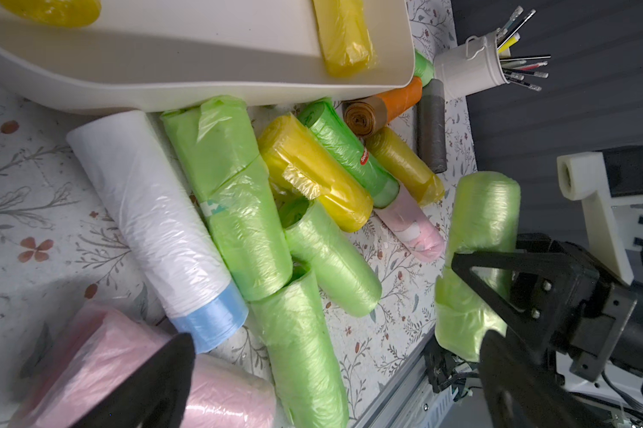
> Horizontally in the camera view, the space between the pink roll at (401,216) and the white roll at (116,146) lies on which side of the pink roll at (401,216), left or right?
left
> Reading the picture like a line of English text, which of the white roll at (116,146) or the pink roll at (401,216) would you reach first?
the white roll
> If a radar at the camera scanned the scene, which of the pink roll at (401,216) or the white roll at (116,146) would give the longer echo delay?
the pink roll
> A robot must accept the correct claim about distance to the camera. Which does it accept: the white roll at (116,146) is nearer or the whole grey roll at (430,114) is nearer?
the white roll is nearer
